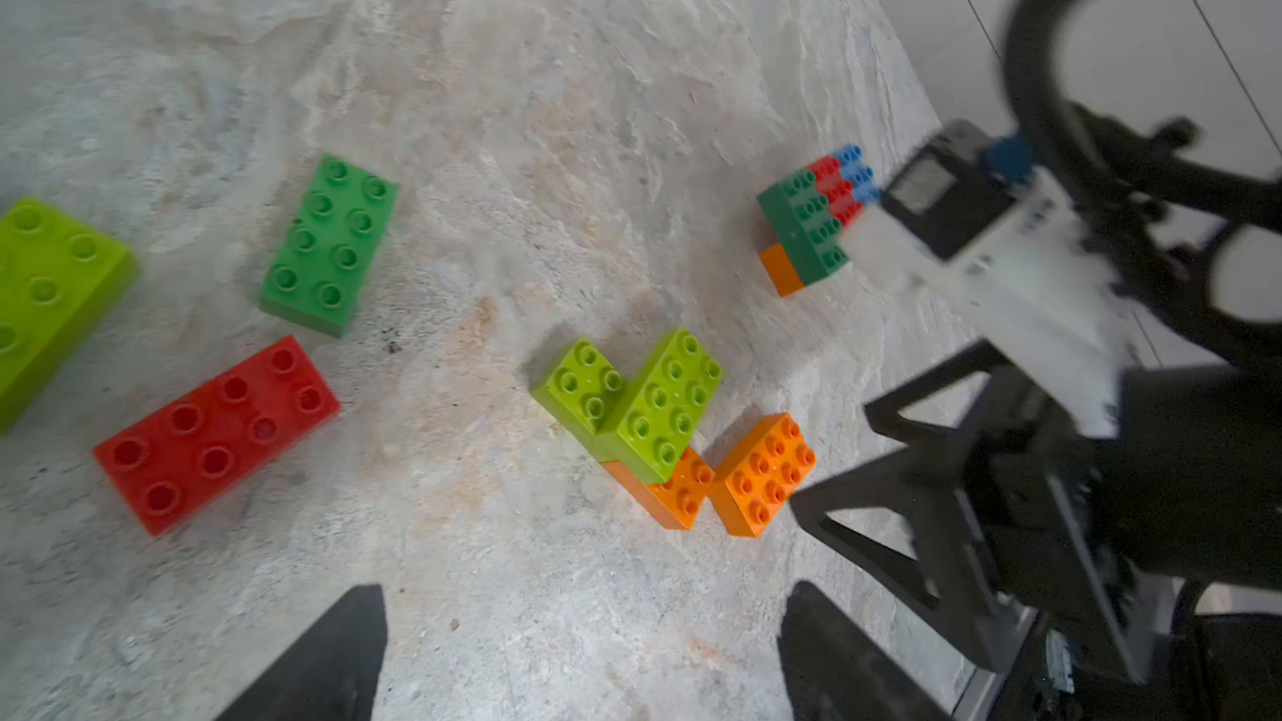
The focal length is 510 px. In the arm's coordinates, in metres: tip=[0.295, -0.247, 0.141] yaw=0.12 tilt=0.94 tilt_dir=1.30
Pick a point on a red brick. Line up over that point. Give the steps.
Red brick: pixel (217, 434)
Where the gripper would land: (434, 559)
Gap right in the picture ≈ -0.077 m
Gap up in the picture ≈ 0.037 m
Picture right, in the arm's axes = (cos(yaw), sin(yaw)) = (cos(0.12), sin(0.12)) = (0.993, 0.120)
Picture up, in the arm's axes = (-sin(yaw), cos(yaw)) = (-0.120, 0.993)
Move = gap right × picture right + gap up × picture up = -0.077 × (0.993, 0.120) + 0.037 × (-0.120, 0.993) = (-0.081, 0.028) m
New position = tip + move = (0.295, -0.247) + (-0.081, 0.028) = (0.214, -0.219) m
Length of the move = √((-0.081)² + 0.028²) = 0.086 m
Lined up to begin with (within 0.02 m)? 0.086 ≥ 0.02, so no
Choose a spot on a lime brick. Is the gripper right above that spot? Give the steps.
Lime brick: pixel (3, 312)
Where the gripper would land: (434, 559)
Gap right in the picture ≈ -0.137 m
Gap up in the picture ≈ 0.067 m
Picture right, in the arm's axes = (cos(yaw), sin(yaw)) = (cos(0.12), sin(0.12)) = (0.993, 0.120)
Picture up, in the arm's axes = (-sin(yaw), cos(yaw)) = (-0.120, 0.993)
Move = gap right × picture right + gap up × picture up = -0.137 × (0.993, 0.120) + 0.067 × (-0.120, 0.993) = (-0.144, 0.050) m
New position = tip + move = (0.295, -0.247) + (-0.144, 0.050) = (0.151, -0.197) m
Length of the move = √((-0.144)² + 0.050²) = 0.152 m
Lined up (within 0.02 m)? 0.152 ≥ 0.02, so no
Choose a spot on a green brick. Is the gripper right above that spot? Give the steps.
Green brick: pixel (331, 243)
Where the gripper would land: (434, 559)
Gap right in the picture ≈ -0.055 m
Gap up in the picture ≈ 0.107 m
Picture right, in the arm's axes = (cos(yaw), sin(yaw)) = (cos(0.12), sin(0.12)) = (0.993, 0.120)
Picture up, in the arm's axes = (-sin(yaw), cos(yaw)) = (-0.120, 0.993)
Move = gap right × picture right + gap up × picture up = -0.055 × (0.993, 0.120) + 0.107 × (-0.120, 0.993) = (-0.067, 0.100) m
New position = tip + move = (0.295, -0.247) + (-0.067, 0.100) = (0.228, -0.147) m
Length of the move = √((-0.067)² + 0.100²) = 0.120 m
Lined up (within 0.02 m)? 0.120 ≥ 0.02, so no
